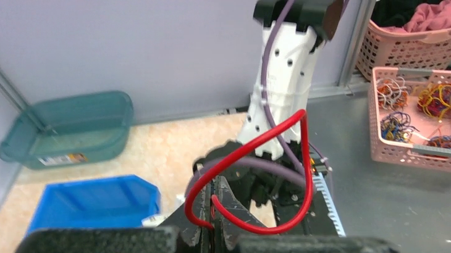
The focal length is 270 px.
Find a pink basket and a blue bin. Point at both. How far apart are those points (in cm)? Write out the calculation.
Pink basket: at (446, 160), depth ≈ 57.3 cm
Blue bin: at (109, 203), depth ≈ 63.9 cm
Difference across the image ≈ 76.3 cm
Depth difference = 63.9 - 57.3 = 6.6 cm
Total distance = √(difference across the image² + depth difference²) = √(76.3² + 6.6²) = 76.6 cm
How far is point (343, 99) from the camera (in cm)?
80.9
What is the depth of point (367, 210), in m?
0.577
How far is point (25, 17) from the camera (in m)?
0.663
